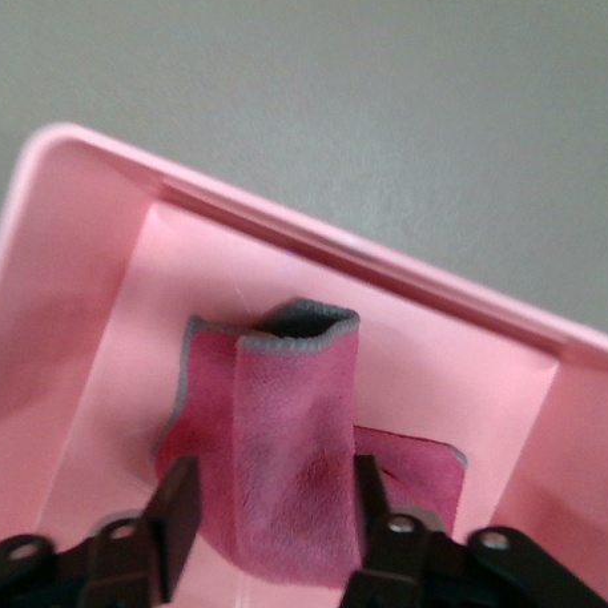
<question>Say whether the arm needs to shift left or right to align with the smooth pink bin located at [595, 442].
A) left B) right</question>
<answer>B) right</answer>
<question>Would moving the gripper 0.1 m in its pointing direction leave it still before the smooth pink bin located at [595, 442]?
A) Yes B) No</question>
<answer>B) No</answer>
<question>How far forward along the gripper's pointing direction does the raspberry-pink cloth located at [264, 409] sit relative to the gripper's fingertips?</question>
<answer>1.9 cm</answer>
